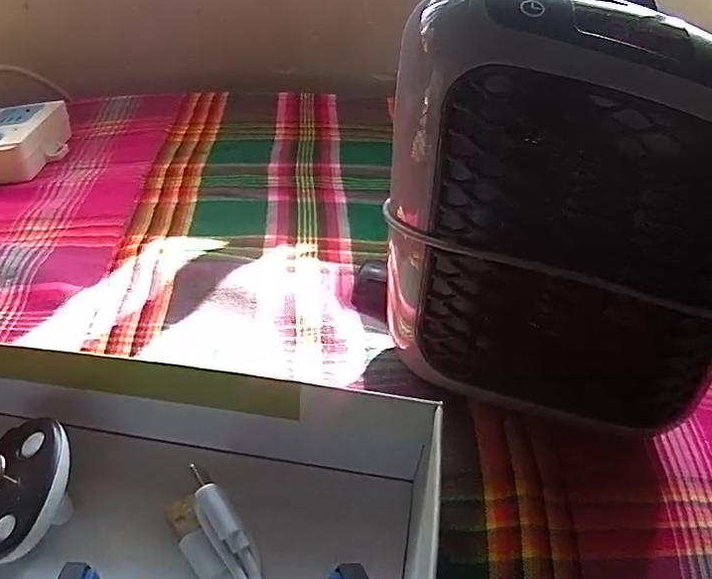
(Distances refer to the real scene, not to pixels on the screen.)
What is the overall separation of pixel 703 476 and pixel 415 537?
4.87 inches

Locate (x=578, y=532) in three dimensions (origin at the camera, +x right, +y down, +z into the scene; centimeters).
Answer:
(7.1, 6.9, 16.8)

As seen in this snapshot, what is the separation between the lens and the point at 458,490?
177 mm

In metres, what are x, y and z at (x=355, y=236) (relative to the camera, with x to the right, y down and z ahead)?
(0.000, -0.024, 0.285)

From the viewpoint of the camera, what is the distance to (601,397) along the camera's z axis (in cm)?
17.9

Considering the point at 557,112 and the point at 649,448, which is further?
the point at 649,448

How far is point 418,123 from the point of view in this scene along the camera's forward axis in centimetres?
15.8

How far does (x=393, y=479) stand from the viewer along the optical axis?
0.570ft

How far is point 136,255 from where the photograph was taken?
0.260 m

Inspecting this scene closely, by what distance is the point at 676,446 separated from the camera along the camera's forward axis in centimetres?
20.2

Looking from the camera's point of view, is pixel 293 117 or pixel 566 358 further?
pixel 293 117

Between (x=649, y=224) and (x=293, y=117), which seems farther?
(x=293, y=117)

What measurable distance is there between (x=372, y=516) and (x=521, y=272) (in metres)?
0.079

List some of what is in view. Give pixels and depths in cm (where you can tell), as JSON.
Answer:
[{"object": "white USB cable", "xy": [232, 565]}, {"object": "dark heater", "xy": [590, 196], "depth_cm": 14.8}]

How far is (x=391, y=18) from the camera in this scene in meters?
0.432

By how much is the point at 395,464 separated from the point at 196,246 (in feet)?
0.471

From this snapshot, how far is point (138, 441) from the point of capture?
0.573 feet

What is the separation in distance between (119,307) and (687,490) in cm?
22.6
